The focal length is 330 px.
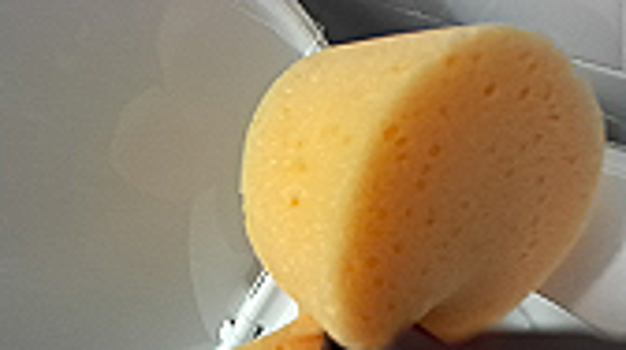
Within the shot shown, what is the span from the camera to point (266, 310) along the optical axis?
0.311 meters

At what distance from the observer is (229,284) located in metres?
0.307

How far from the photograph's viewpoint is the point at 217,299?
31.0 cm

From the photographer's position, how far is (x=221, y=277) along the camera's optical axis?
30.1 centimetres

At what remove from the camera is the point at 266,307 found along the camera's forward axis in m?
0.311

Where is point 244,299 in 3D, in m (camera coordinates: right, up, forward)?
(-0.059, -0.120, 0.320)

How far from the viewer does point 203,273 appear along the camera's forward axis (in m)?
0.291

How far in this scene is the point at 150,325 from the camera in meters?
0.288

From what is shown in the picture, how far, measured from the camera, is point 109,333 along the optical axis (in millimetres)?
271

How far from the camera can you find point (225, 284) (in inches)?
12.03
